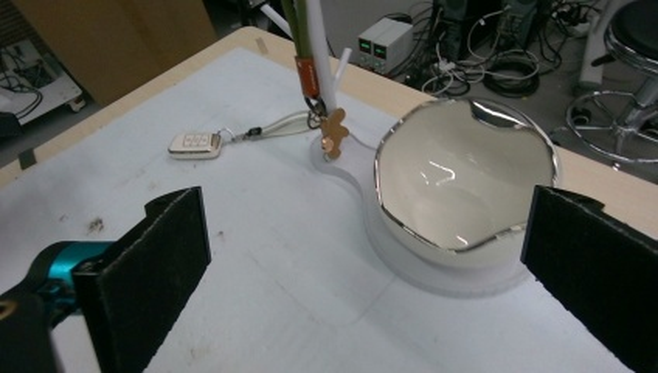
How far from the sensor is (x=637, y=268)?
0.204 feet

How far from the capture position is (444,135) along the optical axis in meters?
0.295

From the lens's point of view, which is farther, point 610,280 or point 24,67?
point 24,67

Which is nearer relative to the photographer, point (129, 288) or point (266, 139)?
point (129, 288)

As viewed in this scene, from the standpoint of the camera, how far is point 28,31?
1.767 m

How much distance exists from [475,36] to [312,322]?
158.3 cm

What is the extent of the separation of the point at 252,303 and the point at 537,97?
143.0 cm

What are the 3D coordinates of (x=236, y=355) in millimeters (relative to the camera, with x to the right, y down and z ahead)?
(-75, 139, 275)

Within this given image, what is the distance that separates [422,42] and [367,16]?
56.3 centimetres

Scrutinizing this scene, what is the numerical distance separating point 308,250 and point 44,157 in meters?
0.457

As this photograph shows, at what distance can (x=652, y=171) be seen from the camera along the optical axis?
39.71 inches

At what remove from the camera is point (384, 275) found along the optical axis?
29.9 cm

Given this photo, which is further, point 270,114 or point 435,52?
point 435,52

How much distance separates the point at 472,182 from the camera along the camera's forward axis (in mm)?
310

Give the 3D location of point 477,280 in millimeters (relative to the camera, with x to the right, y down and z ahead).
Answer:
(120, 76, 271)

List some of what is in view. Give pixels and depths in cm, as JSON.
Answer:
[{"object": "eggshell bowl", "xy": [464, 185], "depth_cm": 31.3}]

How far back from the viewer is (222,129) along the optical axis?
1.417 feet

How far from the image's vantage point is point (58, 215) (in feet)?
1.317
